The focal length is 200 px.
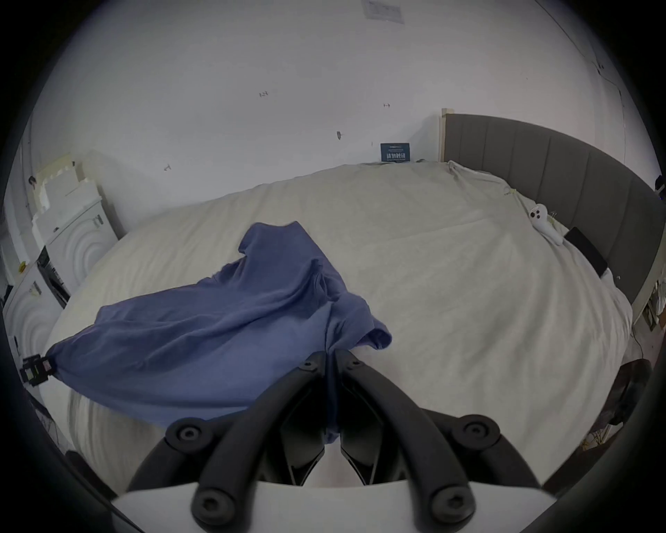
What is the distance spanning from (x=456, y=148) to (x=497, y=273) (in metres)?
0.86

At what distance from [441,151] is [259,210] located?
3.408 feet

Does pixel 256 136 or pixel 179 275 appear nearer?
pixel 179 275

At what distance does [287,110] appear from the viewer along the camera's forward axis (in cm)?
75.1

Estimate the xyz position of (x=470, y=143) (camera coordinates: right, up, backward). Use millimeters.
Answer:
(633, 567, -646)

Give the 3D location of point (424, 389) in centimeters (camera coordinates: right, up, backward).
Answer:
(9.4, -12.6, -16.4)

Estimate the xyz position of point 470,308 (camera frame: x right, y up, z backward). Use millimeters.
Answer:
(188, -57, -226)

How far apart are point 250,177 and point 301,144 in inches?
12.70

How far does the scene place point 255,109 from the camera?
716mm

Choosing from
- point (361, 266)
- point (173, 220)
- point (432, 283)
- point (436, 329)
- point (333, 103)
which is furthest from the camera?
point (333, 103)

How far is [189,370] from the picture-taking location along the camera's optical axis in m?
0.18

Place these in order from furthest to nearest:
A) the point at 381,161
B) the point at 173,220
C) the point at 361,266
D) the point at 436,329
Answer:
the point at 381,161 > the point at 173,220 > the point at 361,266 > the point at 436,329

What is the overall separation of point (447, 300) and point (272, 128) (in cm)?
103.0

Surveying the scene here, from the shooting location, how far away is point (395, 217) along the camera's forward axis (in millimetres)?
427

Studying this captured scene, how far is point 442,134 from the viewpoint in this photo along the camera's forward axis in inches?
33.00

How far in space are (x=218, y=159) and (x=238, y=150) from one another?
12.3 cm

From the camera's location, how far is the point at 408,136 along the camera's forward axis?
35.40 inches

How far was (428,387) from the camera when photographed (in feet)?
0.54

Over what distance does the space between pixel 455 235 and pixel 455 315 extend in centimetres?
20.1

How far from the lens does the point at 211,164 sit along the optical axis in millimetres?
835

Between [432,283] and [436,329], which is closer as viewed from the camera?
[436,329]

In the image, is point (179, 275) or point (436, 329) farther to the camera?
point (179, 275)

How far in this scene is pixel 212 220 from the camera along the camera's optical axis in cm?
57.2
